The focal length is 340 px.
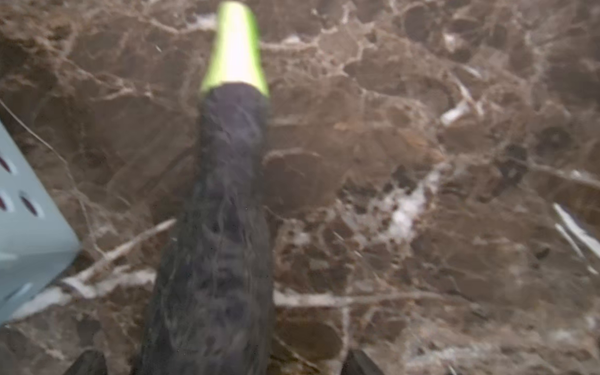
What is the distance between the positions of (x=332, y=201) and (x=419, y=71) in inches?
2.18

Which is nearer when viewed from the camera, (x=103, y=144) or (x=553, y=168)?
(x=103, y=144)

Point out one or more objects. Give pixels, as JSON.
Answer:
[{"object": "dark eggplant", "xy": [214, 241]}]

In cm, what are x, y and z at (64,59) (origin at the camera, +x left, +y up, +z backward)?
(8.6, 4.4, -10.9)

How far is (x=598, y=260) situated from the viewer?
13.9cm

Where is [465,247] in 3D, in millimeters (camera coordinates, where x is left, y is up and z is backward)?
(-53, -18, -130)

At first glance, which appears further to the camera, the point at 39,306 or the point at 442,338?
the point at 442,338

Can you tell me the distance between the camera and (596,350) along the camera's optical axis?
0.441ft

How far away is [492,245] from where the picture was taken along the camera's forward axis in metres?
0.132

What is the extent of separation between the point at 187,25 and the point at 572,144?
0.462 feet

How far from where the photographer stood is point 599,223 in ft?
0.462

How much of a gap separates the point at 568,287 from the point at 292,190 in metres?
0.094

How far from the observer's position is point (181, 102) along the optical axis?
4.58 inches

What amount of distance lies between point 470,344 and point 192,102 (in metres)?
0.118

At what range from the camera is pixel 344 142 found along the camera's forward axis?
12.7 cm

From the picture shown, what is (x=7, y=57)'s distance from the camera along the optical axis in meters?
0.105

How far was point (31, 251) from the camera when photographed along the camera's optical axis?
7.0 cm
